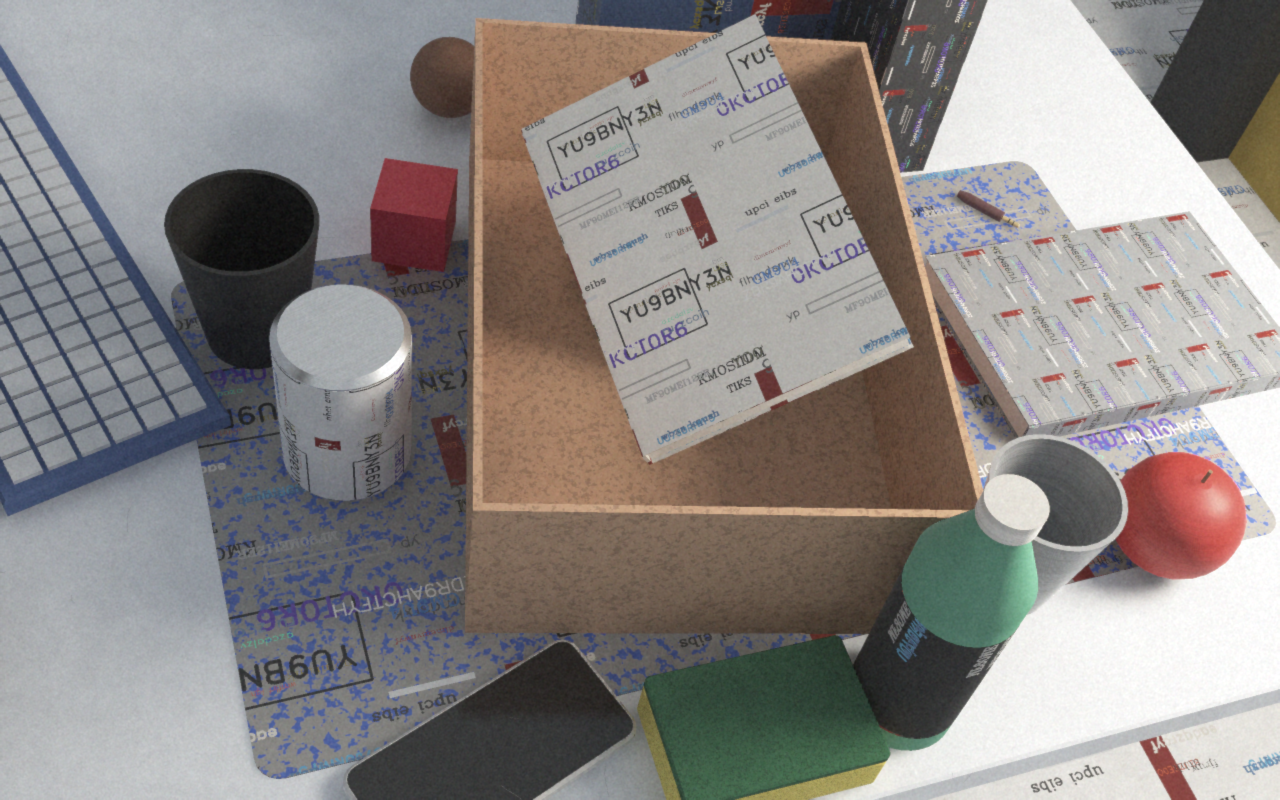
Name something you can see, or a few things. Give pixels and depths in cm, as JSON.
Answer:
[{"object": "plug", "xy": [985, 208], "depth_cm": 103.3}, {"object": "book", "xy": [1106, 324], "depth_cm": 95.6}]

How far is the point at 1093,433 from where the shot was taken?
3.020 ft

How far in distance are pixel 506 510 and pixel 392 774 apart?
0.149 metres

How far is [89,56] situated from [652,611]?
1.964 ft

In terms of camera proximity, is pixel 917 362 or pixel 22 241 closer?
pixel 917 362

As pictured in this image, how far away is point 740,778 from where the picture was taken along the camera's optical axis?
0.705 meters

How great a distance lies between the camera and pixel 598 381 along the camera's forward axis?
2.921ft

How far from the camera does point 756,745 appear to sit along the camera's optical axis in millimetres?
717

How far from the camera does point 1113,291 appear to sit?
0.977 m

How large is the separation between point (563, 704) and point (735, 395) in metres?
0.186

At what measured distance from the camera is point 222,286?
2.595 feet

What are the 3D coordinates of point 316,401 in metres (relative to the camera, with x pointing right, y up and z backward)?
(-0.169, -0.001, -0.740)

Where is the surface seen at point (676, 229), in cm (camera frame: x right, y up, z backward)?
(2.0, 9.6, -79.4)

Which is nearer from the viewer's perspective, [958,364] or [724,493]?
[724,493]

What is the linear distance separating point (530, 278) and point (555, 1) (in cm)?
30.7

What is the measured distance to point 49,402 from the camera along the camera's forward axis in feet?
2.671

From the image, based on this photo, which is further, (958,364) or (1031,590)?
(958,364)

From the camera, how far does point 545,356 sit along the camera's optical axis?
897 mm
